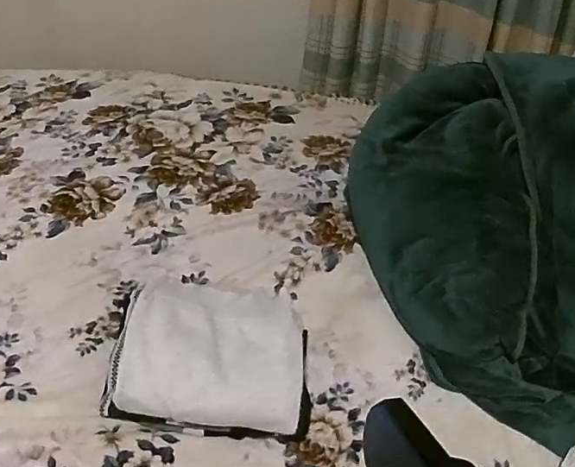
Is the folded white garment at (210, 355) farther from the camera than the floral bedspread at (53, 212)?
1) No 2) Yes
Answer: 1
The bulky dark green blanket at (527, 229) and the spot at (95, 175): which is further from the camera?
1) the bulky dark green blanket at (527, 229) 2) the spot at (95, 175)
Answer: 2
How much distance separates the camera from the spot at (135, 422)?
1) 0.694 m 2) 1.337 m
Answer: 1
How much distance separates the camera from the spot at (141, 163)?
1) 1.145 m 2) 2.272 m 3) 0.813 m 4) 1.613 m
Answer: 1
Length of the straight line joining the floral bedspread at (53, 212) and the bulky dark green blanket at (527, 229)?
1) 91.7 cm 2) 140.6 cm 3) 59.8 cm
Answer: 1
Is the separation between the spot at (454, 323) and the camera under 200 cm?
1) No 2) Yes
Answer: 2
